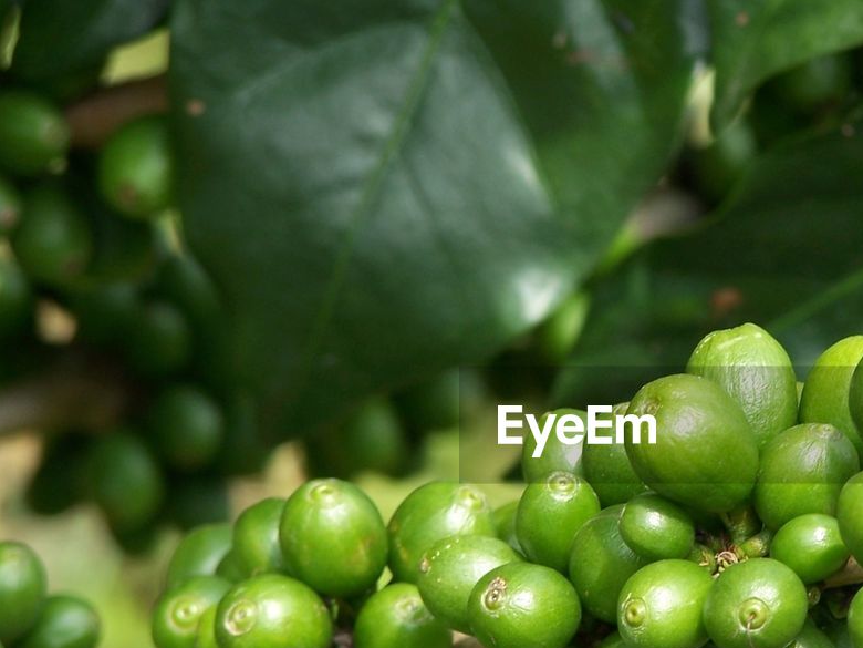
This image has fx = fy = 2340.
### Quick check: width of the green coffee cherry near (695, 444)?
0.014 m

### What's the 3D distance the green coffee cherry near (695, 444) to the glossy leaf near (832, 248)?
0.112 m

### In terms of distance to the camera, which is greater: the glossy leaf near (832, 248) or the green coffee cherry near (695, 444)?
The glossy leaf

